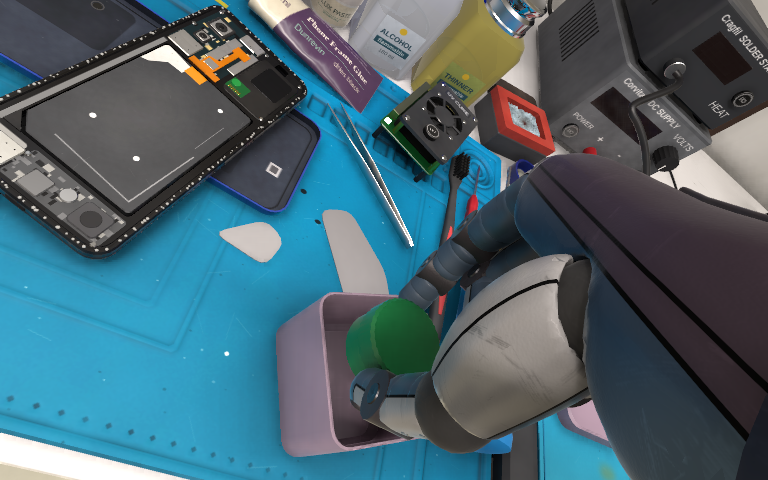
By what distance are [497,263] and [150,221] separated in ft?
0.48

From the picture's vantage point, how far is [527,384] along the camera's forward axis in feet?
0.25

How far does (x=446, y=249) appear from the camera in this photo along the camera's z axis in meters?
0.15

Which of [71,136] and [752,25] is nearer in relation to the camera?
[71,136]

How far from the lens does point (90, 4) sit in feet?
0.75

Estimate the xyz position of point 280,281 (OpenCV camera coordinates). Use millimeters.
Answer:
(-52, 21, 227)

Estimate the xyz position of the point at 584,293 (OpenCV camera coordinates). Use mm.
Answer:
(32, 8, 71)

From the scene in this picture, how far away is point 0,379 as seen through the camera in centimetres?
15.3

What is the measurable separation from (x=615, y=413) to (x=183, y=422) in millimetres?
169

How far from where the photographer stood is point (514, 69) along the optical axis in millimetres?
496

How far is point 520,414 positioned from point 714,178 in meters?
0.88

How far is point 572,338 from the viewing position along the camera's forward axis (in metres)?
0.07

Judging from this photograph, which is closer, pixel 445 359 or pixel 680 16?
pixel 445 359

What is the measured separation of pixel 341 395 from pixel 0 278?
0.475 ft

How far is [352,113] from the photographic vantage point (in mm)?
309

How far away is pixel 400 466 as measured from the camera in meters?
0.22

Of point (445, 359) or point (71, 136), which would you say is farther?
point (71, 136)

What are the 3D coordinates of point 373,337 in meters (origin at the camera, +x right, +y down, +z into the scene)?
(-0.003, 0.031, 0.144)

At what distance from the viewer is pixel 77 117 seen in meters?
0.19

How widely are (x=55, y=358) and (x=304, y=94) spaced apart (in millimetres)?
185

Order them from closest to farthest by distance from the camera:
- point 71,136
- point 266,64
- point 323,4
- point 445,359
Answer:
point 445,359 → point 71,136 → point 266,64 → point 323,4

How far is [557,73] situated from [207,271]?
1.414 feet

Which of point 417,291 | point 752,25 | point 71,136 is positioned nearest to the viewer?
point 417,291
